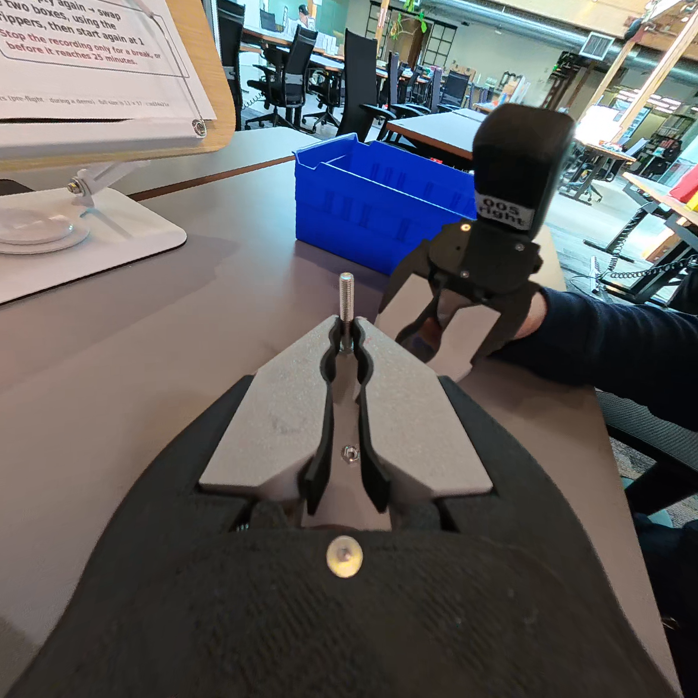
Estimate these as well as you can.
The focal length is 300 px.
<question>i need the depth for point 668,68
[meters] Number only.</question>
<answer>4.723</answer>
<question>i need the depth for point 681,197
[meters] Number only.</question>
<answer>2.301</answer>
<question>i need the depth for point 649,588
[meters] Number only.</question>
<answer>0.194</answer>
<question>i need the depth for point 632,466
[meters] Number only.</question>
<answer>1.308</answer>
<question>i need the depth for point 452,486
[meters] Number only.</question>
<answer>0.065</answer>
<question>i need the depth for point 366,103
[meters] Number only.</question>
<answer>2.074</answer>
